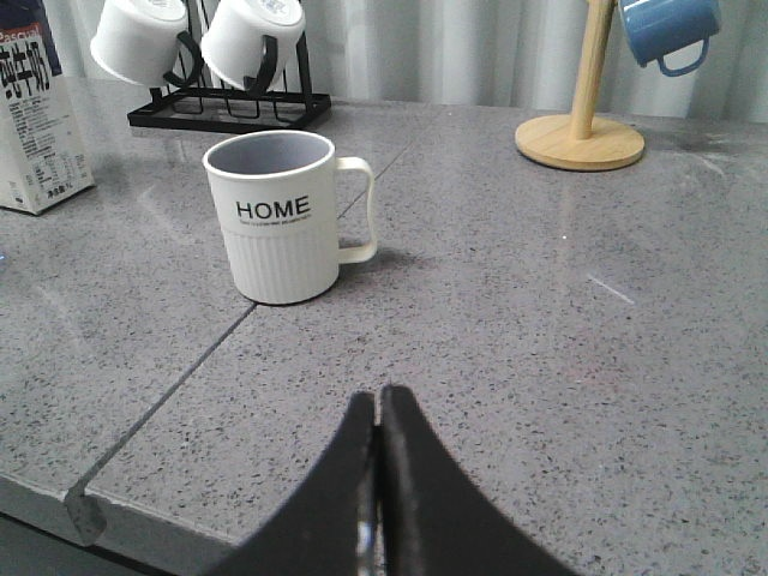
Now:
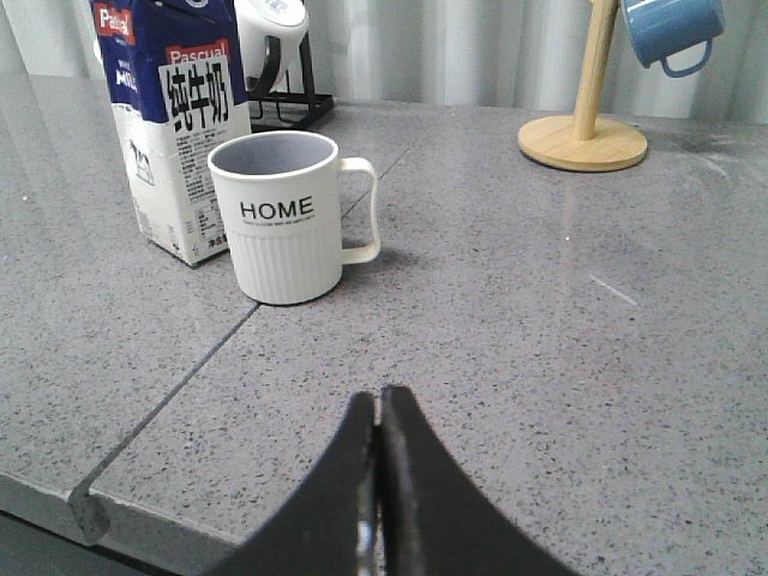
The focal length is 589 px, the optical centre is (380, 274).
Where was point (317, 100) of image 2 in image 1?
[314, 99]
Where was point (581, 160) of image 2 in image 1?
[578, 159]
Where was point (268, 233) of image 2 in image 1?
[264, 233]
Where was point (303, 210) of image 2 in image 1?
[299, 210]
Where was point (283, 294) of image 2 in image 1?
[280, 294]
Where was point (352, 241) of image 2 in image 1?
[349, 241]
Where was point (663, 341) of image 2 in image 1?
[659, 340]
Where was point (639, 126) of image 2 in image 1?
[635, 125]
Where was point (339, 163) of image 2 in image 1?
[335, 163]
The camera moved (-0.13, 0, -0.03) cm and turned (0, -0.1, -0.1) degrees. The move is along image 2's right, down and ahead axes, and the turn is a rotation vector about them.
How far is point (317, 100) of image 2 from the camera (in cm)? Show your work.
Same point in image 1: (314, 99)
Lens distortion: small
With the camera's turn undone = (314, 99) rotated by (0, 0.1, 0.1) degrees = (315, 99)
Parallax in x = 315 - 317 = -2 px, too small to triangulate
Estimated depth ≈ 76.5 cm
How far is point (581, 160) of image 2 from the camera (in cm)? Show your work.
Same point in image 1: (578, 159)
Lens distortion: small
With the camera's turn undone = (578, 159) rotated by (0, 0.1, 0.1) degrees = (579, 159)
Parallax in x = 579 - 581 = -2 px, too small to triangulate
Estimated depth ≈ 55.9 cm
